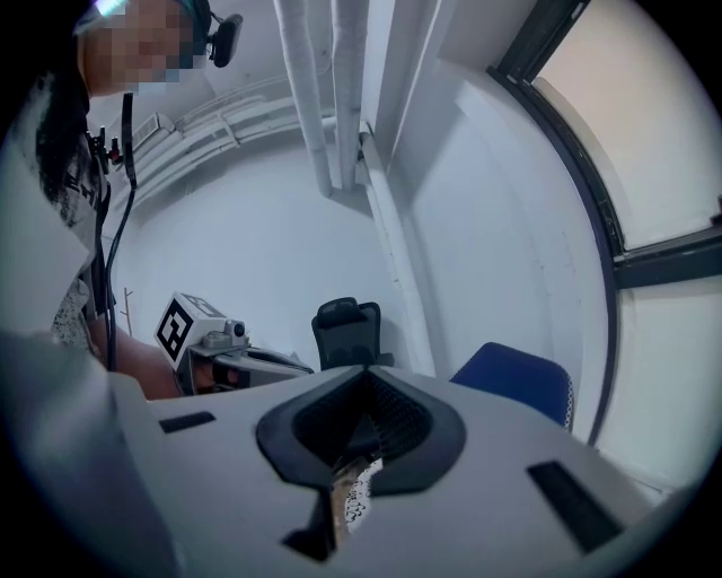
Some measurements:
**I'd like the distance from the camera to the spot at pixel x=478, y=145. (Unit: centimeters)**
The camera is separated from the spot at pixel x=478, y=145 by 39.6 centimeters.

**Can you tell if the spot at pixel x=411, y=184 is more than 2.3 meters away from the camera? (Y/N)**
N.

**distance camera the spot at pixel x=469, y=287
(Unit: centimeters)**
The z-distance from the camera to the spot at pixel x=469, y=287 is 67.7 centimeters.

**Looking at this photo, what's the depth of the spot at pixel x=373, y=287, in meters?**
Along the camera's viewing axis, the spot at pixel x=373, y=287 is 1.357 meters out.

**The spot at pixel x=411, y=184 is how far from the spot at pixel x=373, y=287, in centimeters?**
The segment joining the spot at pixel x=373, y=287 and the spot at pixel x=411, y=184 has a length of 78.9 centimeters.

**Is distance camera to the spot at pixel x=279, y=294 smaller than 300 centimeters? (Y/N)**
Y.

